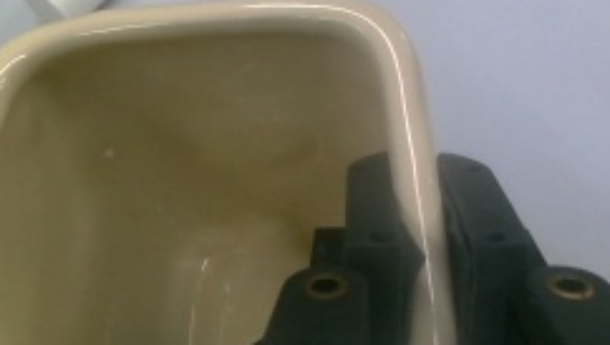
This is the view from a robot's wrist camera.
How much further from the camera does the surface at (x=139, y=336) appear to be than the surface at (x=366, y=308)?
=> 3.9 inches
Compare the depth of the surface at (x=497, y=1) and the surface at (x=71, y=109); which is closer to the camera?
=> the surface at (x=71, y=109)
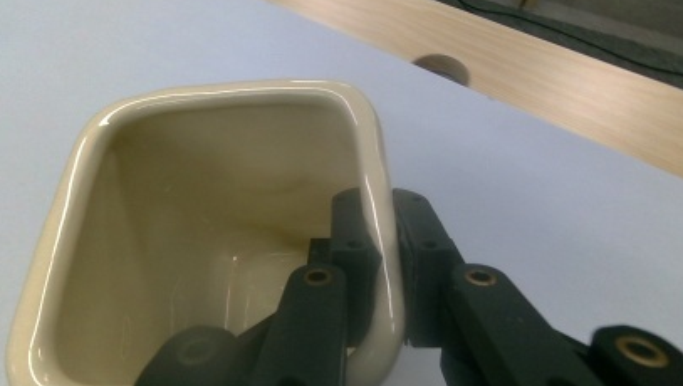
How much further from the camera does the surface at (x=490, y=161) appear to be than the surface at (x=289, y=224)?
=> 2.0 inches
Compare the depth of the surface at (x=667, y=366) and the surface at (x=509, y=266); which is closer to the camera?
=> the surface at (x=667, y=366)
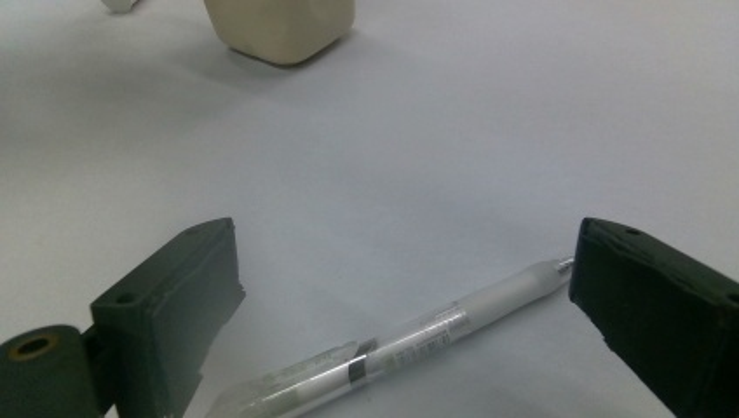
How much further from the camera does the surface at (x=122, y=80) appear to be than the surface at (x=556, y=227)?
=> 3.5 inches
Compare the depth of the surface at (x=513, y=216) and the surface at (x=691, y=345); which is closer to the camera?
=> the surface at (x=691, y=345)
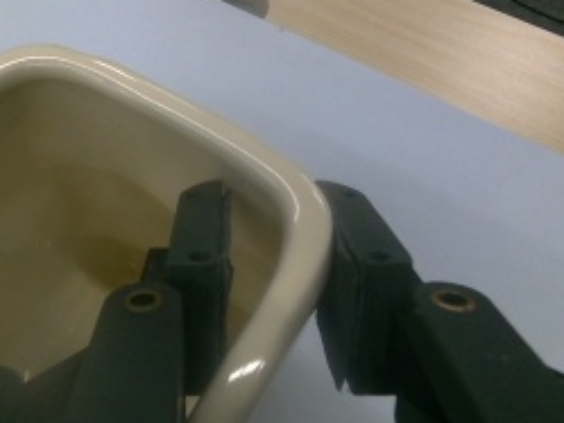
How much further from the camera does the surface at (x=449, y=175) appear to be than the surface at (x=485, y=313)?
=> 5.9 inches
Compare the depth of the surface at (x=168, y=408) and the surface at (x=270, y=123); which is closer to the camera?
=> the surface at (x=168, y=408)
